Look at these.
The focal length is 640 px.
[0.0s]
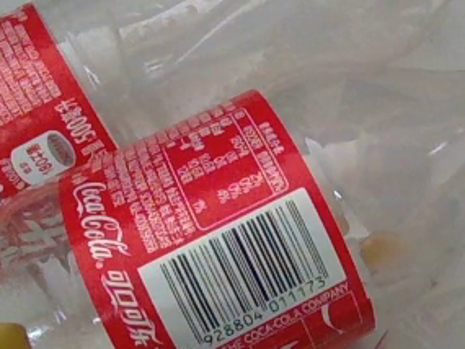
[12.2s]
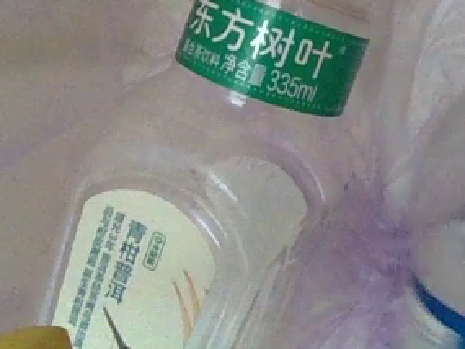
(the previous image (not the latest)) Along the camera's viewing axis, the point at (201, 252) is 12 centimetres out.
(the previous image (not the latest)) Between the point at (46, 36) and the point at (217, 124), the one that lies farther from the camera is the point at (46, 36).
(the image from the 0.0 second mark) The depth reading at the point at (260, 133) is 13 centimetres.
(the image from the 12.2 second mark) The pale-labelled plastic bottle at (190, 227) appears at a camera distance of 13 centimetres.
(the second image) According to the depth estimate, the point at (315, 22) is 13 centimetres from the camera.
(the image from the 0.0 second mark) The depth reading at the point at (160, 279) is 12 centimetres.
